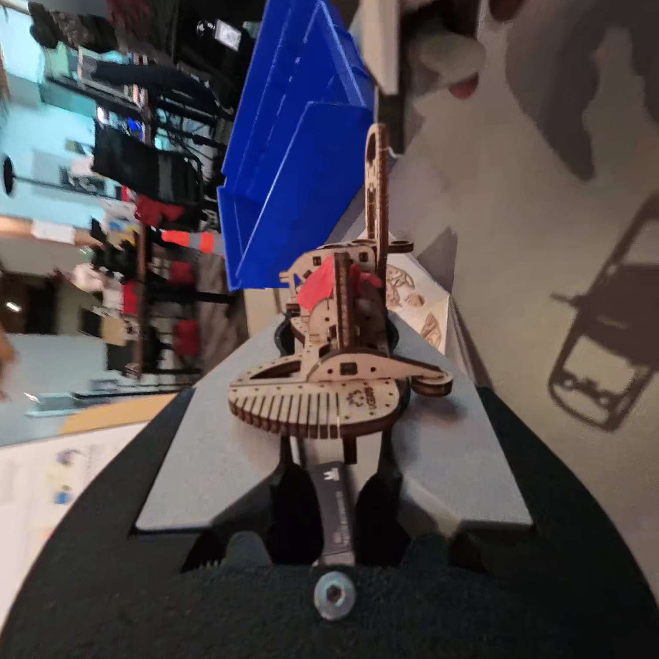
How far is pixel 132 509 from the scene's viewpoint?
0.064m

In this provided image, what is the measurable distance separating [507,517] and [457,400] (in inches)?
1.29

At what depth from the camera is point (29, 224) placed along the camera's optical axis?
5.061 metres

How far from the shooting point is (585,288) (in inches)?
8.09

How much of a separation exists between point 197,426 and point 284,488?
0.027m

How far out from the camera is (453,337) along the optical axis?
11.02 inches

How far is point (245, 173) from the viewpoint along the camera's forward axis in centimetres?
58.6

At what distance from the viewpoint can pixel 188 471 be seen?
0.071m

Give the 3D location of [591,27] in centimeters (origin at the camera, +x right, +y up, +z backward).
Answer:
(15.6, 17.9, -21.7)

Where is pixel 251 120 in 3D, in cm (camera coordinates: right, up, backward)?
(-11.0, 29.3, -52.5)

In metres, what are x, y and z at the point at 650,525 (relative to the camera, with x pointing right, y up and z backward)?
(0.166, -0.102, -0.169)

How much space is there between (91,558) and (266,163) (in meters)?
0.601

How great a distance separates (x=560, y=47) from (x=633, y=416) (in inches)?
9.16

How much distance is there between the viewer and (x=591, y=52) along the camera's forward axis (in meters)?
0.216

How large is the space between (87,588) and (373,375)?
0.210 feet

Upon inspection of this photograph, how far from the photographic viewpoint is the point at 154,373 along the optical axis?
12.984 feet

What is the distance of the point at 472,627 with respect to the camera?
0.043 metres

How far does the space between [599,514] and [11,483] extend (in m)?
0.647
